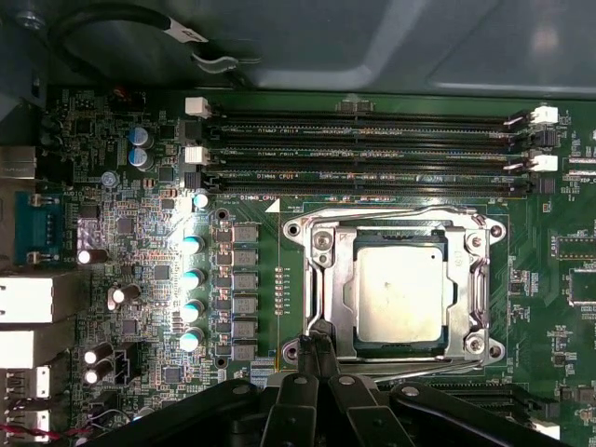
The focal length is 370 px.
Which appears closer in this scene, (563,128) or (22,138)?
(22,138)

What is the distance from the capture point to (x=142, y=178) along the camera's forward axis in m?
0.168

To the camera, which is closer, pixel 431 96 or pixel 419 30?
pixel 419 30

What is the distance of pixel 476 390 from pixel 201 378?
0.418 feet

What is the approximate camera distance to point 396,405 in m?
0.103

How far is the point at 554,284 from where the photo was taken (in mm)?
175

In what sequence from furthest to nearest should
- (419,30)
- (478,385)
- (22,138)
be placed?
(478,385) > (22,138) > (419,30)

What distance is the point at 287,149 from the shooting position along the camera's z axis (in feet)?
0.557

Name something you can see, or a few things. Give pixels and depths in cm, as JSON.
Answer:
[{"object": "green motherboard", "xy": [140, 279], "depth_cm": 16.7}, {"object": "cpu", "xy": [399, 292], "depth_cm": 16.4}]

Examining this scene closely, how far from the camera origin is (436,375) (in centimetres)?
16.9

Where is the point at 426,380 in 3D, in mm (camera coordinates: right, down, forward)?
(60, 69, 168)

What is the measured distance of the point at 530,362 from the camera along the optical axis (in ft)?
0.574

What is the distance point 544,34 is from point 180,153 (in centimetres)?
14.8

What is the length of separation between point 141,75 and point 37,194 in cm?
6.9

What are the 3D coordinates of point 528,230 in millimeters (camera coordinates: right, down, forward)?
(111, 0, 175)

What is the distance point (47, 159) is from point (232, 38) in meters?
0.090

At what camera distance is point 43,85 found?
0.131 metres

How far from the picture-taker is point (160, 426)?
0.086 metres
